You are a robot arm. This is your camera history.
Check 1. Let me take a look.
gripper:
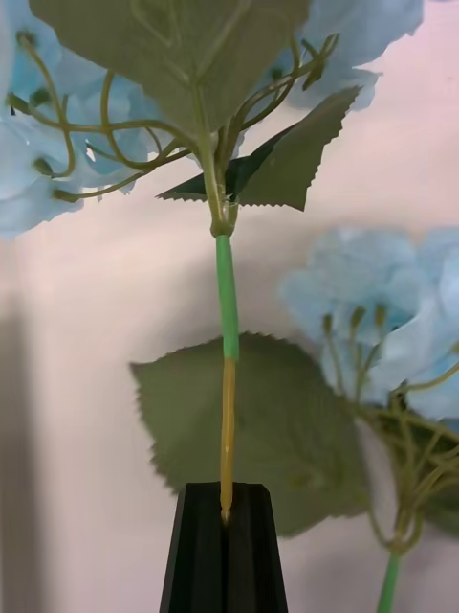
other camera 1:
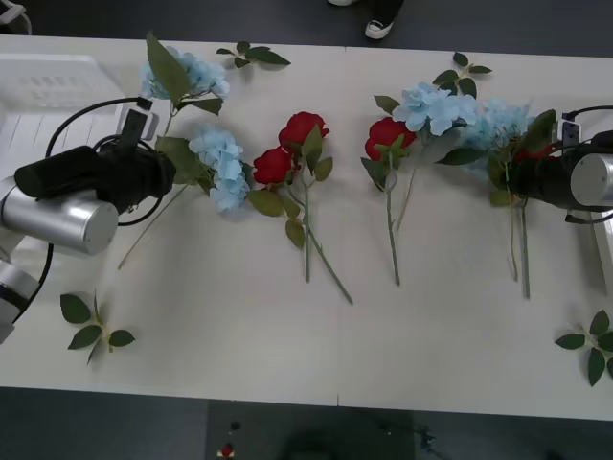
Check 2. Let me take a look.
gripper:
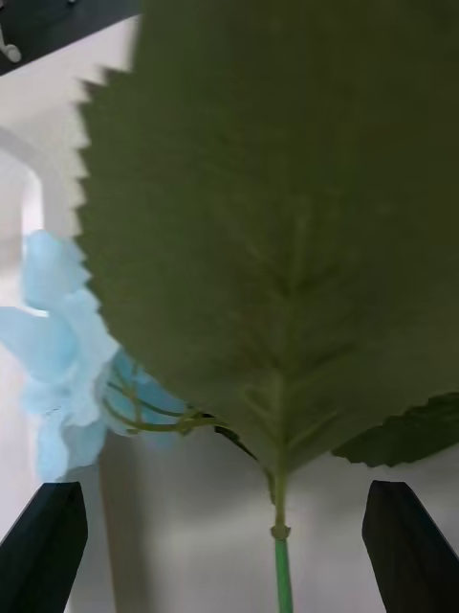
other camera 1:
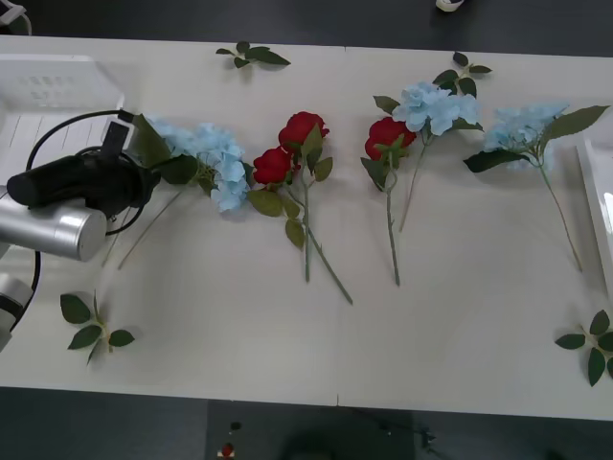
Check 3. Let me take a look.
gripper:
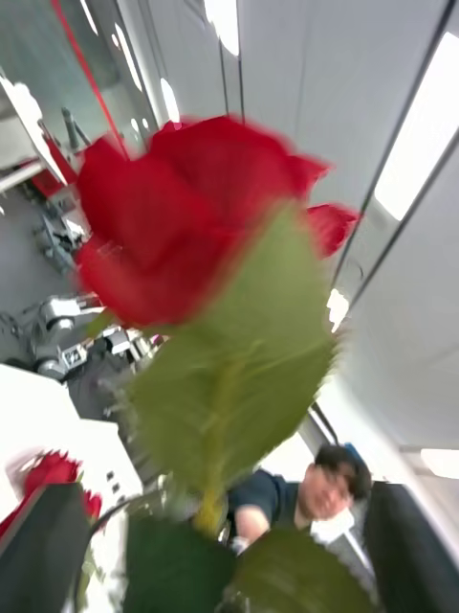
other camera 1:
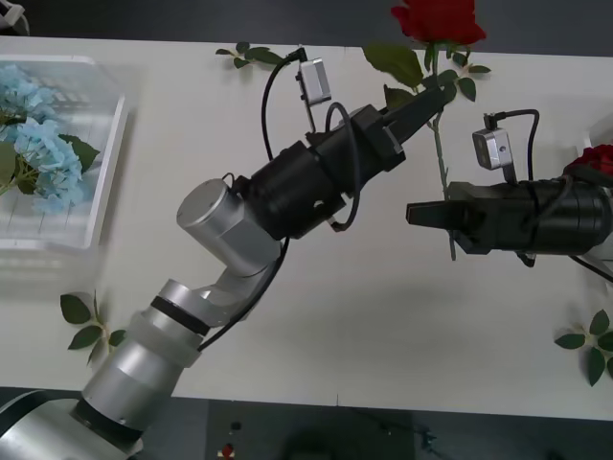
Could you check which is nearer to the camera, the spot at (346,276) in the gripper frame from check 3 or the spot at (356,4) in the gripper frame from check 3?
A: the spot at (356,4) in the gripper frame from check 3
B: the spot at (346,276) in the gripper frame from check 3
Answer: A: the spot at (356,4) in the gripper frame from check 3
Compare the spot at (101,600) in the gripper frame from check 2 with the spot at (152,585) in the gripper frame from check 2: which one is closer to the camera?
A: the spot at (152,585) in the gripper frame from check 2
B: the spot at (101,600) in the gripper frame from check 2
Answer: B: the spot at (101,600) in the gripper frame from check 2
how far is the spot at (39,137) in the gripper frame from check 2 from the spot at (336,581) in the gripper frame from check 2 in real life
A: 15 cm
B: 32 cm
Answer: B: 32 cm
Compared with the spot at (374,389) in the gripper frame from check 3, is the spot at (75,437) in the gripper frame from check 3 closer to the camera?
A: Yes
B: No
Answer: A: Yes
